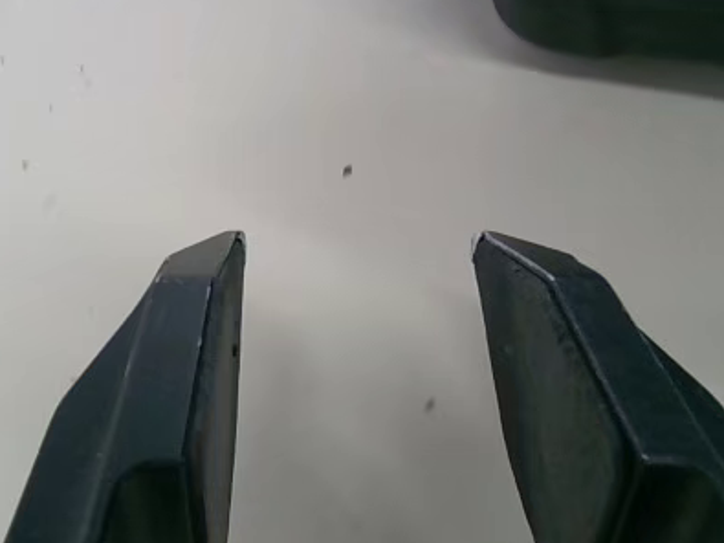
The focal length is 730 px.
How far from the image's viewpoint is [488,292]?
10.2 centimetres

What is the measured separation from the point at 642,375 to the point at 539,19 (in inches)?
3.95

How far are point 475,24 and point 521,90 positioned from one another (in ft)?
0.08

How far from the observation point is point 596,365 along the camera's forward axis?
0.228ft

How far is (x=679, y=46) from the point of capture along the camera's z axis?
0.14m

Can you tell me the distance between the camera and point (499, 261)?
0.316 ft

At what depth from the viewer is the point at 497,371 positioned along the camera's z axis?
9.6 cm

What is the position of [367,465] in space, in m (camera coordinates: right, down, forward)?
(0.001, 0.026, 0.100)

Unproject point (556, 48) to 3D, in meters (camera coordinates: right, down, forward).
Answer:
(0.040, -0.047, 0.152)

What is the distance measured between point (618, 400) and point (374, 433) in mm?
42

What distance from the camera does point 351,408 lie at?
0.347ft

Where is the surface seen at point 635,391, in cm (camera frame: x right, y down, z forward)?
(2.4, 1.1, 6.8)

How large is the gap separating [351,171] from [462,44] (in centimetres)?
4.0

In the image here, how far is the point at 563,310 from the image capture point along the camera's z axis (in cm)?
7.5

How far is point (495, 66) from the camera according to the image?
15.4 centimetres

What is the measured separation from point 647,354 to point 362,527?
0.04 meters

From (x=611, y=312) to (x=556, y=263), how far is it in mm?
11

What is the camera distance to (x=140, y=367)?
0.07 metres
